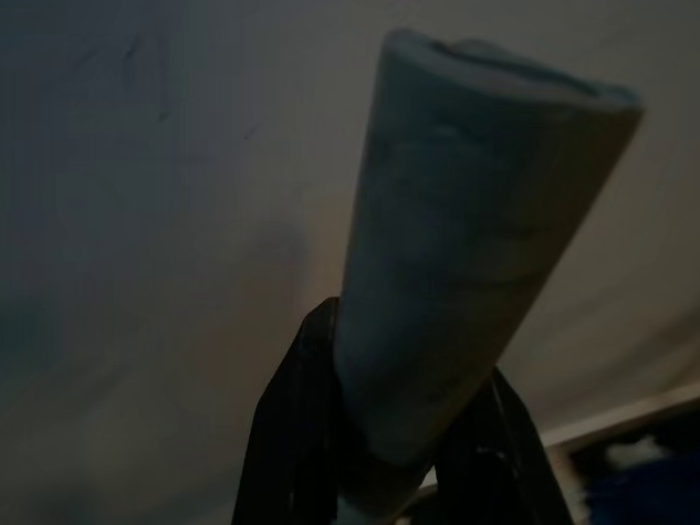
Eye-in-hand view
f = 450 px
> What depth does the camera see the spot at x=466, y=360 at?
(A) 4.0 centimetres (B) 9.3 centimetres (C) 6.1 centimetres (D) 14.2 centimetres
(C)
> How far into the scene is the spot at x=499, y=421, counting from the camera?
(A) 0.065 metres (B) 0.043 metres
(A)
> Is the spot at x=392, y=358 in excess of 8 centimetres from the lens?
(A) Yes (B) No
(B)
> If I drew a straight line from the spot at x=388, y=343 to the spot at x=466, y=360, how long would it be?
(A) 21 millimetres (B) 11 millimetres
(B)
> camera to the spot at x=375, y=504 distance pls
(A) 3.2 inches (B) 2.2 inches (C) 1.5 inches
(A)
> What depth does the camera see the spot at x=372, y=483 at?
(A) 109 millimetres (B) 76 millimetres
(B)
